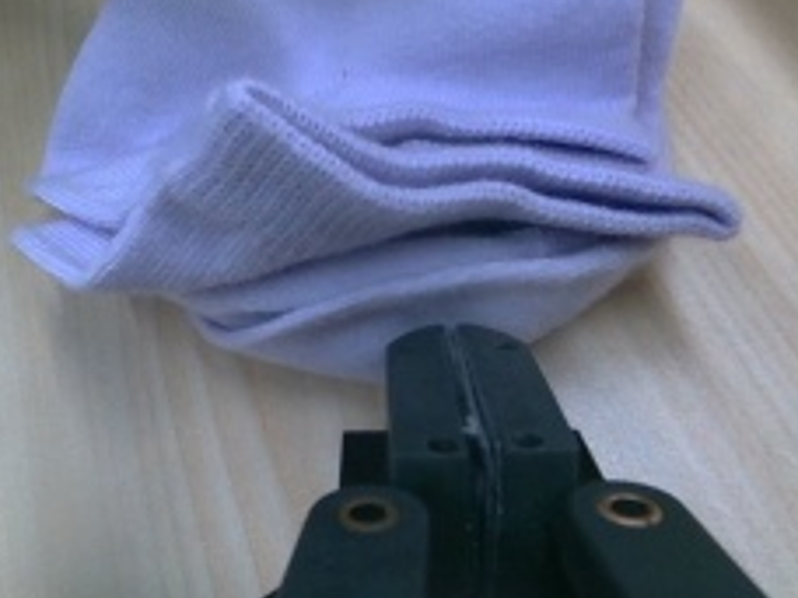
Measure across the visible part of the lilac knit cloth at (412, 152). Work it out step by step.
True size ~ 8.7 cm
Edge pixels: (47, 152), (663, 152)
Apparent size = 663 - 47 = 616 px
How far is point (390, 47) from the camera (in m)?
0.120
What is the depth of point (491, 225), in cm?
9.7
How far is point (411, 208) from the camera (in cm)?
9.0
